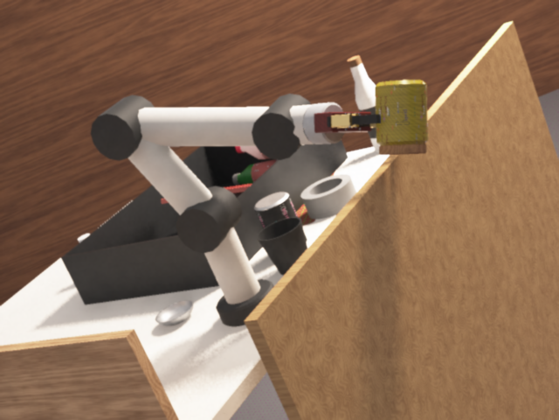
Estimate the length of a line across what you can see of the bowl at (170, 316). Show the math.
Actual span ≈ 7.3 cm
Endpoints: (158, 322), (193, 305)
Apparent span = √((193 − 158)² + (322 − 305)²) = 39 px
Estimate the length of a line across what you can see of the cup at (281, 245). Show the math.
Actual span ≈ 7.9 cm
Endpoints: (268, 255), (303, 231)
Apparent span = √((303 − 268)² + (255 − 231)²) = 42 px
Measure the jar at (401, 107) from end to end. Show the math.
Actual span ≈ 11.0 cm
Endpoints: (400, 81), (403, 154)
Apparent span = √((403 − 400)² + (154 − 81)²) = 73 px
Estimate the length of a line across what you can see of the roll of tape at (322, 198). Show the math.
Actual span ≈ 11.2 cm
Endpoints: (305, 206), (354, 186)
Apparent span = √((354 − 305)² + (206 − 186)²) = 53 px
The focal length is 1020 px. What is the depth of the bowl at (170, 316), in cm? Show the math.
Depth = focal length × actual span / apparent span = 1020 × 7.3 / 39 = 190.9 cm
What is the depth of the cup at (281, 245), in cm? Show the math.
Depth = focal length × actual span / apparent span = 1020 × 7.9 / 42 = 191.9 cm
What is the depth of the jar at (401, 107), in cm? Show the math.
Depth = focal length × actual span / apparent span = 1020 × 11.0 / 73 = 153.7 cm
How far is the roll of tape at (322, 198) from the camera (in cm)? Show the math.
Depth = focal length × actual span / apparent span = 1020 × 11.2 / 53 = 215.5 cm
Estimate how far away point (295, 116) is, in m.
1.675
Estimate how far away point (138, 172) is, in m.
4.750
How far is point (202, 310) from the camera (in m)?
1.933
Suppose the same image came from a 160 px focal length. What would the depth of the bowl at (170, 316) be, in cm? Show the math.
Depth = focal length × actual span / apparent span = 160 × 7.3 / 39 = 29.9 cm
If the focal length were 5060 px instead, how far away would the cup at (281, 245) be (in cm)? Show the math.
Depth = focal length × actual span / apparent span = 5060 × 7.9 / 42 = 951.8 cm
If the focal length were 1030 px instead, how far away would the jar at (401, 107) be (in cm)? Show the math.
Depth = focal length × actual span / apparent span = 1030 × 11.0 / 73 = 155.2 cm
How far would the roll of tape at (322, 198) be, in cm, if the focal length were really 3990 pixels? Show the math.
Depth = focal length × actual span / apparent span = 3990 × 11.2 / 53 = 843.2 cm
